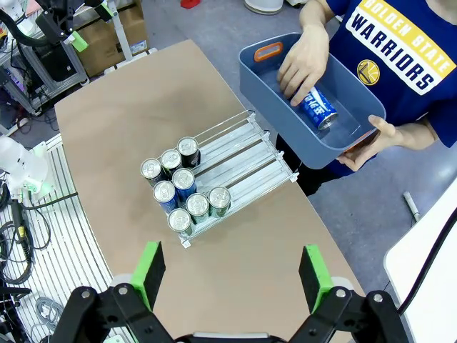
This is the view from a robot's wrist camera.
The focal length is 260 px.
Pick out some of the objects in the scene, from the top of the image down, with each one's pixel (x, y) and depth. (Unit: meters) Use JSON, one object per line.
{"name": "cardboard box", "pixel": [103, 51], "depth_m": 1.688}
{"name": "black soda can", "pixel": [188, 147], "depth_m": 0.631}
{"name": "white can rack", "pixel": [238, 156], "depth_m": 0.758}
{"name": "white table", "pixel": [73, 259], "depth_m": 0.756}

